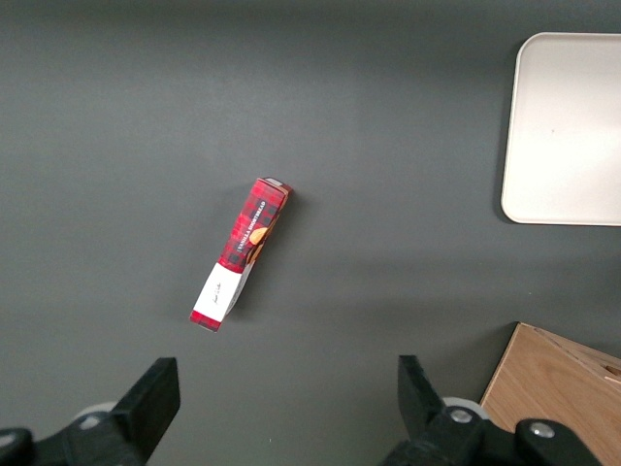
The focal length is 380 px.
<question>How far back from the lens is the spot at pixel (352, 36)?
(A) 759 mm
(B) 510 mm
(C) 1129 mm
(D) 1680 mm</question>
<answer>(B) 510 mm</answer>
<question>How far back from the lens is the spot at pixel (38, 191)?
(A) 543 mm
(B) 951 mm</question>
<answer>(A) 543 mm</answer>
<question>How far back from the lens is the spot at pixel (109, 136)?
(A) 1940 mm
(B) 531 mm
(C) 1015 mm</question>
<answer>(B) 531 mm</answer>
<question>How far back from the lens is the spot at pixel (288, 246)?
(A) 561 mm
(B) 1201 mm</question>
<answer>(A) 561 mm</answer>
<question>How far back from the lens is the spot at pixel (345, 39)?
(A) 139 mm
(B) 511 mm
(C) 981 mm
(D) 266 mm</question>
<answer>(B) 511 mm</answer>
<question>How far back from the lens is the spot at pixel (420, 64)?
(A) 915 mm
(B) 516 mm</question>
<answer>(B) 516 mm</answer>
